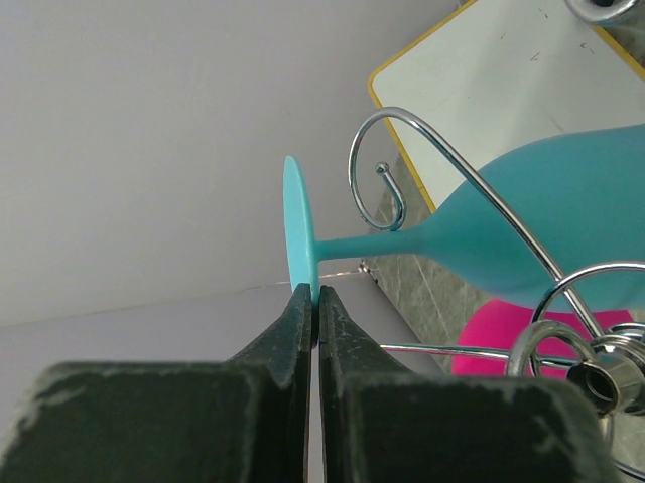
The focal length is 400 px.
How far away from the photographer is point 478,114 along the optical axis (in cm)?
40.5

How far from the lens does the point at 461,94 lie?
1.375ft

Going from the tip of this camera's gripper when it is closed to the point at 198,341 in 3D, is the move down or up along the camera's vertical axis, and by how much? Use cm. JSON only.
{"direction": "down", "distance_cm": 12.5}

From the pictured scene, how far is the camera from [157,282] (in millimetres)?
603

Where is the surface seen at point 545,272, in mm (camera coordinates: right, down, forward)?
(82, 10, 144)

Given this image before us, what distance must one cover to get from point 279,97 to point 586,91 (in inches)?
13.27

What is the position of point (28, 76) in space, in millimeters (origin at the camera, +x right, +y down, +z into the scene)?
(-290, -166, 387)

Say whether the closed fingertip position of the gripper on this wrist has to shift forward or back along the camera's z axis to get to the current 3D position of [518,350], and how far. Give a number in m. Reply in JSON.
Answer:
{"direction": "back", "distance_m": 0.063}

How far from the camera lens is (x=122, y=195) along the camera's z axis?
1.637 ft

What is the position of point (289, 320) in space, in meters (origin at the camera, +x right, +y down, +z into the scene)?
(-0.008, 0.020, 0.105)

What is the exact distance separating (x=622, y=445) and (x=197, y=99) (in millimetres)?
590

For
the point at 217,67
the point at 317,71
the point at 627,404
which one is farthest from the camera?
the point at 317,71

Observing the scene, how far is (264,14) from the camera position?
1.448ft

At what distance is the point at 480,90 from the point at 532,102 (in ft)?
0.181

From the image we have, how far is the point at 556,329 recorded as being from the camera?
0.090 m

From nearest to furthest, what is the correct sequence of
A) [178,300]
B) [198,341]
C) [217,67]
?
[217,67] < [198,341] < [178,300]

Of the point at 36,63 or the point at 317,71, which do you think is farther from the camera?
the point at 317,71

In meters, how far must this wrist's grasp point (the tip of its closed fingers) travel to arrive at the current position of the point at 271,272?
0.559

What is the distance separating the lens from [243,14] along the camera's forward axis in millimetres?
433

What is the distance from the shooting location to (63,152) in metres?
0.440

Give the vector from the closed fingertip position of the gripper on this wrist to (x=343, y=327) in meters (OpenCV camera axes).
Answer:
(0.004, 0.002, -0.049)

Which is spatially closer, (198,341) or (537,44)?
(537,44)

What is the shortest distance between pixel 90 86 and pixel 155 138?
86 mm

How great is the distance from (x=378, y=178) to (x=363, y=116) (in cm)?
12.4

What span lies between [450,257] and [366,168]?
51.0cm

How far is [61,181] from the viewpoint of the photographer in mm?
457

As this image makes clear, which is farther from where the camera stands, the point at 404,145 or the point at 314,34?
the point at 314,34
